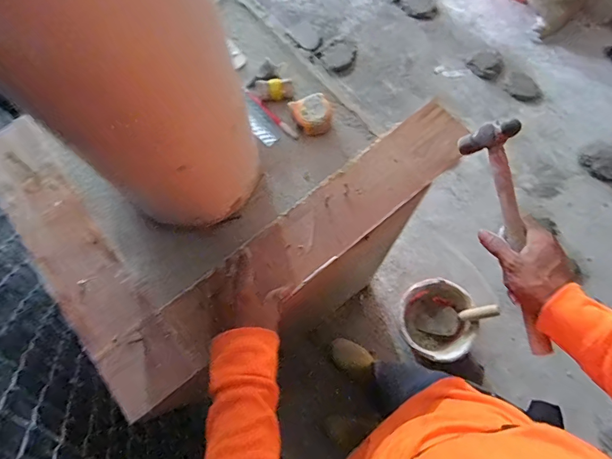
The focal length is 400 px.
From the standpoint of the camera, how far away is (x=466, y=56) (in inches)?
64.15

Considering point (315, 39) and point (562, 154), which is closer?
point (562, 154)

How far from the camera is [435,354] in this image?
1.205 meters

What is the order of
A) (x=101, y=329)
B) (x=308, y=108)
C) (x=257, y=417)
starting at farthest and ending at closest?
1. (x=308, y=108)
2. (x=101, y=329)
3. (x=257, y=417)

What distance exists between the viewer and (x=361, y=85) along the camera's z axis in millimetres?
1647

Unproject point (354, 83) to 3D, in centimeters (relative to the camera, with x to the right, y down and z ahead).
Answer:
(19.8, -60.1, 164.3)

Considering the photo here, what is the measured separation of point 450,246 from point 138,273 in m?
1.133

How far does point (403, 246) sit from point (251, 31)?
917 mm

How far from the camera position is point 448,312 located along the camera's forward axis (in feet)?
4.073

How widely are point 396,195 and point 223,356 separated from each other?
1.142 feet

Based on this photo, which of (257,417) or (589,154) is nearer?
(257,417)

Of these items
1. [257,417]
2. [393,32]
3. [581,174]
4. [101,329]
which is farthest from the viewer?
[393,32]

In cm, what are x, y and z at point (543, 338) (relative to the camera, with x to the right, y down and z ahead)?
(28.9, 13.3, 48.7)

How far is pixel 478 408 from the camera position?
1.752ft

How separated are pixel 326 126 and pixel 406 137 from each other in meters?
0.127

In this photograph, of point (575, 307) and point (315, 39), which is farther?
point (315, 39)

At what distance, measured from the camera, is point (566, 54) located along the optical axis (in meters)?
1.655

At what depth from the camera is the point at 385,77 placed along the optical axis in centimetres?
164.8

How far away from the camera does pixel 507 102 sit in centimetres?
158.8

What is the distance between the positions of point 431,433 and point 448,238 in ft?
3.360

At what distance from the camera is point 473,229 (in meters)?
1.444

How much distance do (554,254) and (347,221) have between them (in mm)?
274

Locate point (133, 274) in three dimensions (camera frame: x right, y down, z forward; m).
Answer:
(-0.258, 0.067, 0.598)
